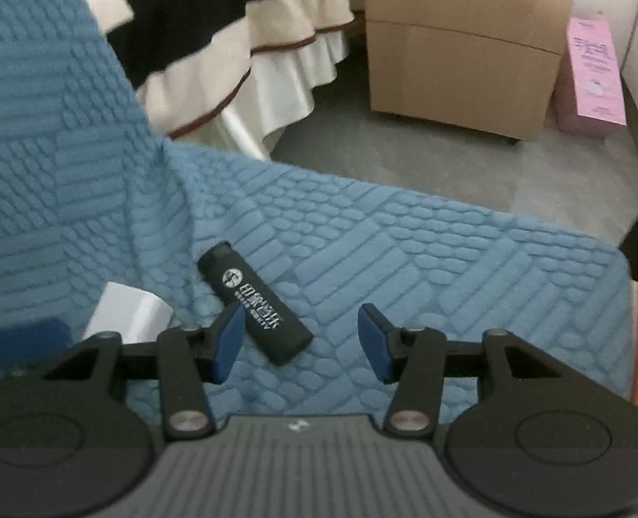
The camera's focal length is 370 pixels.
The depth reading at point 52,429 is 5 cm.
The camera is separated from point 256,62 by 48 cm.
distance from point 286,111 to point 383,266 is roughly 44 cm
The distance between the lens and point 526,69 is 60 cm.
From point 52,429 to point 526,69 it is 82 cm.
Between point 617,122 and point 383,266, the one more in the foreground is point 383,266.
